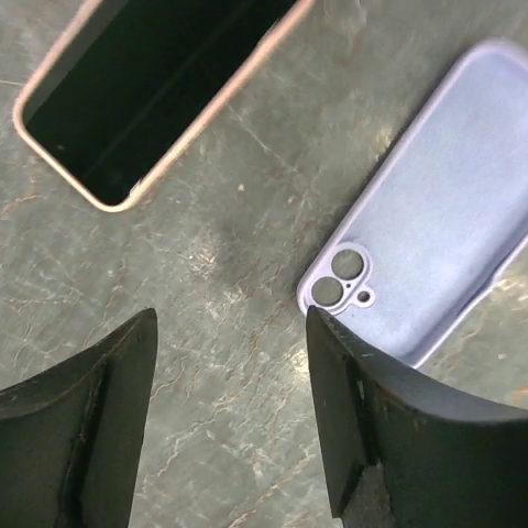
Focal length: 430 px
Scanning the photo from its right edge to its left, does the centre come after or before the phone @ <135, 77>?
before
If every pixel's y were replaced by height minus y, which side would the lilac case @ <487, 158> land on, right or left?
right
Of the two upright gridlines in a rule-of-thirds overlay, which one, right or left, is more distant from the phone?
right
